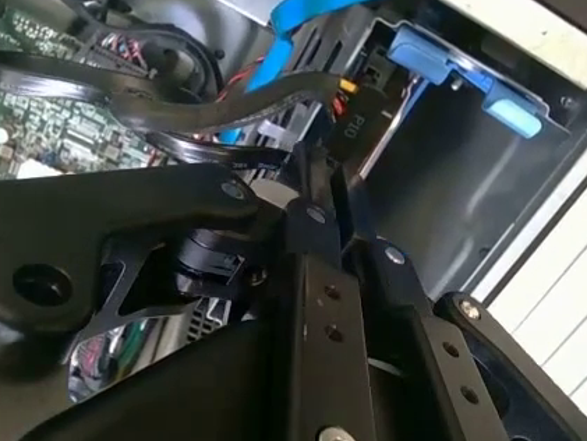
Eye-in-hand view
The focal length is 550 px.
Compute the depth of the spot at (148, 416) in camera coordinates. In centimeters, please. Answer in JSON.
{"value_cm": 6.8}
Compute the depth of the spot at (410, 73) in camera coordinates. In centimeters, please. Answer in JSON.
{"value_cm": 15.6}
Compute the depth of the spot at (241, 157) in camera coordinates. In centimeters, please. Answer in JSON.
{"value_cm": 15.0}
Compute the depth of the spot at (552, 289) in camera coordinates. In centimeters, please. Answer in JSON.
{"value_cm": 36.9}
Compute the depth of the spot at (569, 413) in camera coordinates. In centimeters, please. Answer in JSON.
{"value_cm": 9.7}
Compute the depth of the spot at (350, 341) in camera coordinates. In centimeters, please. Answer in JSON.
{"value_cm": 8.6}
